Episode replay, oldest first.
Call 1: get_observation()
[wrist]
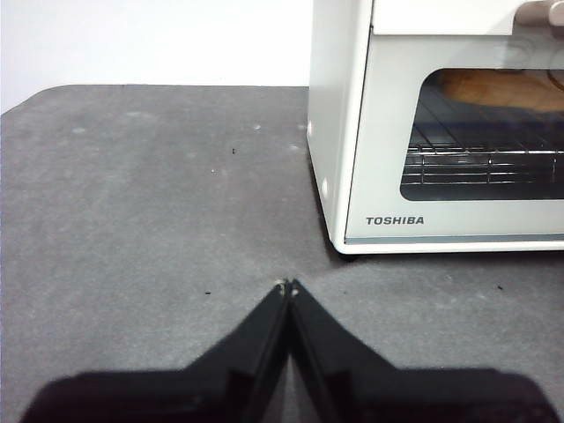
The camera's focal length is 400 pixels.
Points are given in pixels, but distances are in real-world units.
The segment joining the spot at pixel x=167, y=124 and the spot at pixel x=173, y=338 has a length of 367 mm.
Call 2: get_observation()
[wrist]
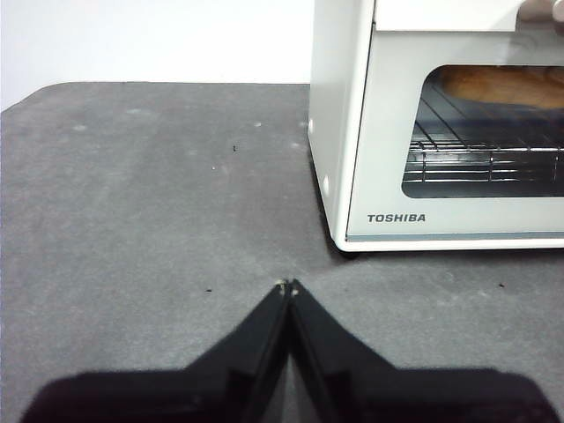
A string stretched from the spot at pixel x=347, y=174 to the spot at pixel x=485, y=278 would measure 135 mm.
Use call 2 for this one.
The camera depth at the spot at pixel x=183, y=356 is 237 mm.
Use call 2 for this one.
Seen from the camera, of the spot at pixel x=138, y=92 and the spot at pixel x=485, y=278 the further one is the spot at pixel x=138, y=92.
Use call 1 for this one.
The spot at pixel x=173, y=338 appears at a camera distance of 250 mm.
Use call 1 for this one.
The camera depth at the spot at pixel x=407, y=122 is 238 mm.
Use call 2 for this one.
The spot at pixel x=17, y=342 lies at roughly 243 mm from the camera.
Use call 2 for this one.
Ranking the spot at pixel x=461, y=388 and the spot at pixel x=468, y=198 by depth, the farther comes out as the spot at pixel x=468, y=198.
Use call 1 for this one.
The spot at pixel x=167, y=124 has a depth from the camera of 544 mm.
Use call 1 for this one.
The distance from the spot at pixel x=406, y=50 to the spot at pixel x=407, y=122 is 41 mm.
